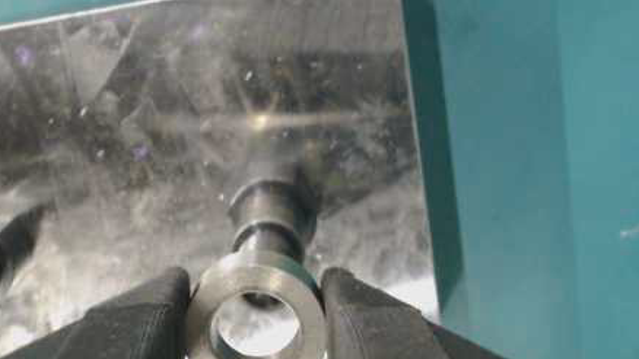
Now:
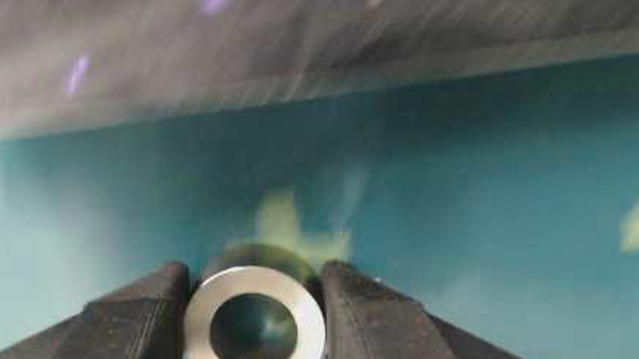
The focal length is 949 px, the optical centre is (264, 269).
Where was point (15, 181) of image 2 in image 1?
out of view
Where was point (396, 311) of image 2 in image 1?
on the gripper
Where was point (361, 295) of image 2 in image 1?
on the gripper
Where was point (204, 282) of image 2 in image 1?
moved
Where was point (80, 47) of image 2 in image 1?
out of view
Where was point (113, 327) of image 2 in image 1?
on the gripper
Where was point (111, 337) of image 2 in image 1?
on the gripper
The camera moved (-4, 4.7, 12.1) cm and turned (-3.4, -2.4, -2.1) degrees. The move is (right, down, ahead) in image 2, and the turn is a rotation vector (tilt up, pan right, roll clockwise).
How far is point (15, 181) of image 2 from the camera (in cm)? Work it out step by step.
In image 1: out of view, so can't triangulate
Depth: about 16.2 cm
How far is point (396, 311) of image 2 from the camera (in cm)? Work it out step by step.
In image 1: it moves with the camera, so can't triangulate
Depth: about 12.4 cm
